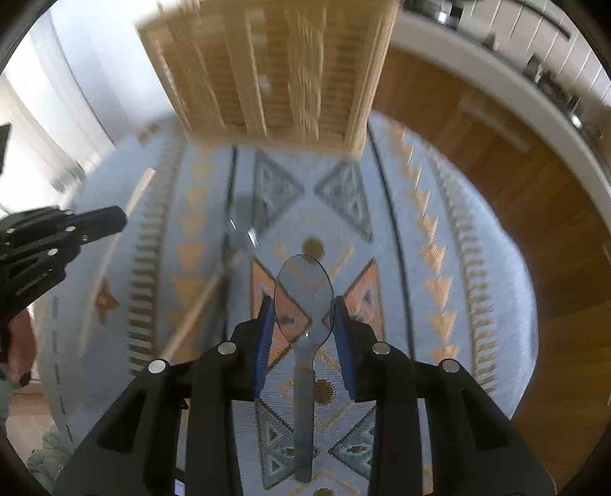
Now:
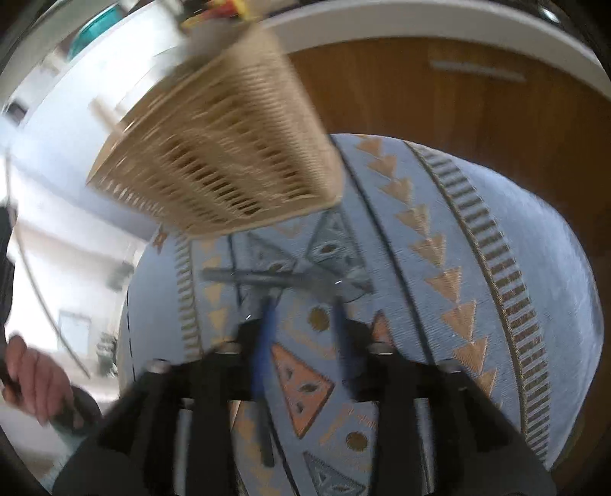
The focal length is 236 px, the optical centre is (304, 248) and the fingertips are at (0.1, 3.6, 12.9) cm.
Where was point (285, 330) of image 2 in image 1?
[273, 251]
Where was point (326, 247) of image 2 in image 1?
[336, 189]
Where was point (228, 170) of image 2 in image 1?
[295, 70]
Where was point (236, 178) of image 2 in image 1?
[294, 83]
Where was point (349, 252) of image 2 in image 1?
[357, 202]
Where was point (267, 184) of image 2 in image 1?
[313, 104]
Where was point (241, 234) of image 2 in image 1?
[251, 149]
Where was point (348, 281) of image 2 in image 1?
[350, 227]
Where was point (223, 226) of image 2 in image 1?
[237, 132]
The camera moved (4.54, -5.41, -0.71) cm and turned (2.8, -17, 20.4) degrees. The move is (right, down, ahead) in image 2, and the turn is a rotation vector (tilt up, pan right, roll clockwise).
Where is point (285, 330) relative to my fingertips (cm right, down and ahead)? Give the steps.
In image 1: (273, 251)
Lens distortion: small
With the camera's turn undone = (273, 251) rotated by (-2.8, 17, -20.4) degrees = (347, 261)
Shift in y = 261 − 330 = -69 px
Pixels from centre = 261 − 248 = 13 px
Depth = (focal length × move down − pixels from centre × move ahead) ÷ shift = (236 × (-5.41) − 13 × (-0.71)) ÷ (-69) = (-1276.76 − (-9.23)) ÷ (-69) = -1267.53 ÷ (-69) = 18.4 cm
Right of the camera ≈ -1.6 cm
Down from the camera ≈ 6.8 cm
From the fingertips = (right, down, depth) − fingertips = (-1.6, 6.8, 18.4) − (0.1, 3.6, 12.9) = (-1.7, 3.2, 5.5) cm
Between the fingers? no
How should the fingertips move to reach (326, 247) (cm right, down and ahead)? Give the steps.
In image 1: (336, 189)
Lens distortion: small
With the camera's turn undone = (336, 189) rotated by (-2.8, 17, -20.4) degrees = (387, 176)
Shift in y = 176 − 247 = -71 px
Pixels from centre = 176 − 248 = -72 px
Depth = (focal length × move down − pixels from centre × move ahead) ÷ shift = (236 × (-5.41) − (-72) × (-0.71)) ÷ (-71) = (-1276.76 − 51.12) ÷ (-71) = -1327.88 ÷ (-71) = 18.7 cm
Right of the camera = (x − centre x) × depth ÷ focal length = (326 − 304) × 18.7 ÷ 236 = 1.7 cm
Down from the camera = (y − centre y) × depth ÷ focal length = (247 − 248) × 18.7 ÷ 236 = -0.1 cm
From the fingertips = (right, down, depth) − fingertips = (1.7, -0.1, 18.7) − (0.1, 3.6, 12.9) = (1.6, -3.7, 5.8) cm
Between the fingers? no
